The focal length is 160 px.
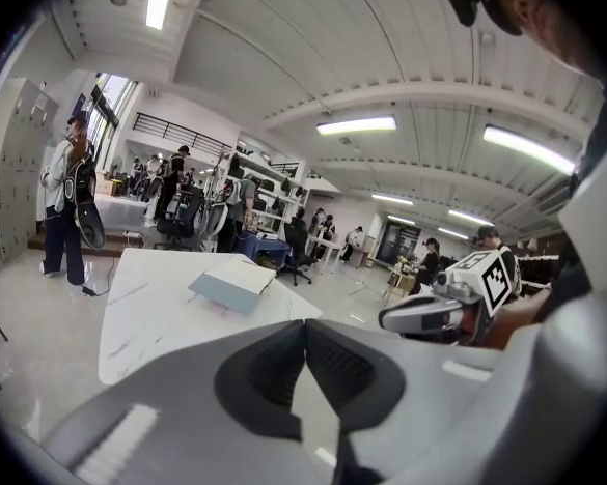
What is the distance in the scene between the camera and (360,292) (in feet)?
10.898

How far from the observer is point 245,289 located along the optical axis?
45.8cm

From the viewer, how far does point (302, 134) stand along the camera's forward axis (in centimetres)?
302.2

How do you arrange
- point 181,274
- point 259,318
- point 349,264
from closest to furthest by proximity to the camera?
1. point 259,318
2. point 181,274
3. point 349,264

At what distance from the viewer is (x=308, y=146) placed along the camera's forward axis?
3563 millimetres

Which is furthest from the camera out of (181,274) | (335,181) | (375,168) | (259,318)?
(335,181)

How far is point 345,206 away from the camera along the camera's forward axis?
5.751 meters

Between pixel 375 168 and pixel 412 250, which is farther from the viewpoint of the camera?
pixel 412 250

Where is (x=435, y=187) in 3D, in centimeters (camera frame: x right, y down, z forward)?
(331.3, -140.6, 316.4)

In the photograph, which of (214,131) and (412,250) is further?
(214,131)

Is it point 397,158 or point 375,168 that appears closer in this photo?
point 397,158

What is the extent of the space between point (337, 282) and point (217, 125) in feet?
29.530

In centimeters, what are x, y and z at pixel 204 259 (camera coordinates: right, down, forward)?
(-53.1, 9.1, 75.6)

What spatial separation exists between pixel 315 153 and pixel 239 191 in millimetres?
2811

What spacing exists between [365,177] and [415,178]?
4.802 ft

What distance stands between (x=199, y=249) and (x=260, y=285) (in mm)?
2758

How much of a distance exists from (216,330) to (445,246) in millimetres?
7092

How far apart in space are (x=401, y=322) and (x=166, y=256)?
2.971 ft

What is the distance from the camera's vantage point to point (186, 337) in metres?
0.288

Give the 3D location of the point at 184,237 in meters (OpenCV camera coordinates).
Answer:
(-1.912, -0.082, 2.141)

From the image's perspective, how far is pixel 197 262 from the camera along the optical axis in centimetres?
68.9

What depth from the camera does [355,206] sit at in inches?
220.73

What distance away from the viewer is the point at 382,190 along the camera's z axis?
4.836 meters
